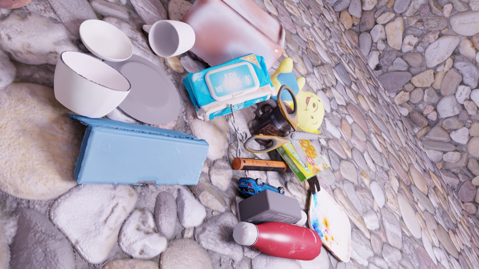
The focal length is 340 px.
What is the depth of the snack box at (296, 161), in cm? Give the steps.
Opposite edges: (289, 141), (314, 176)
Actual size ~ 12.0 cm
Size in pixels = sqrt((314 - 289)**2 + (176 - 141)**2) = 43 px
Distance from the camera = focal length * actual size / size in pixels = 340 * 12.0 / 43 = 94.9 cm
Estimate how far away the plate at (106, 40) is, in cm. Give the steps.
Opposite edges: (79, 28), (132, 54)
Actual size ~ 11.6 cm
Size in pixels = sqrt((132 - 79)**2 + (54 - 28)**2) = 59 px
Distance from the camera = focal length * actual size / size in pixels = 340 * 11.6 / 59 = 66.8 cm
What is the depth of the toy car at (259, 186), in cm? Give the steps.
Opposite edges: (238, 187), (284, 189)
Actual size ~ 10.7 cm
Size in pixels = sqrt((284 - 238)**2 + (189 - 187)**2) = 46 px
Distance from the camera = focal length * actual size / size in pixels = 340 * 10.7 / 46 = 79.1 cm
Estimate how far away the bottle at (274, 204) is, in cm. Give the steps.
Opposite edges: (238, 207), (300, 207)
Actual size ~ 14.0 cm
Size in pixels = 300 - 238 = 62 px
Distance from the camera = focal length * actual size / size in pixels = 340 * 14.0 / 62 = 76.8 cm
